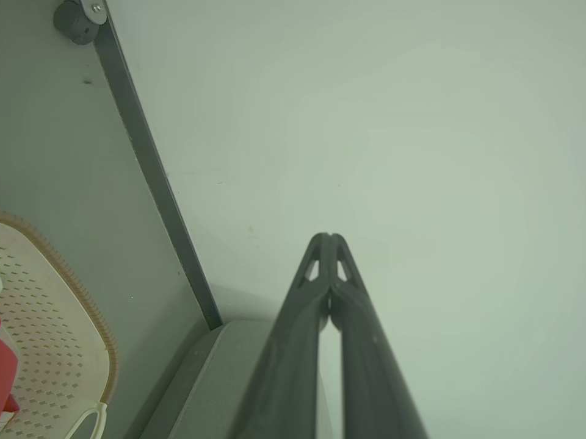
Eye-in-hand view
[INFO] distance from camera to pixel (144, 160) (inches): 24.9
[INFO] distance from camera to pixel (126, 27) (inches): 20.9
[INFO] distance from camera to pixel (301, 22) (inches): 19.0
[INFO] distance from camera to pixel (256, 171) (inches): 24.0
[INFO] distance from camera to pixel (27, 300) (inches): 13.8
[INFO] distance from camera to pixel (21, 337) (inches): 14.9
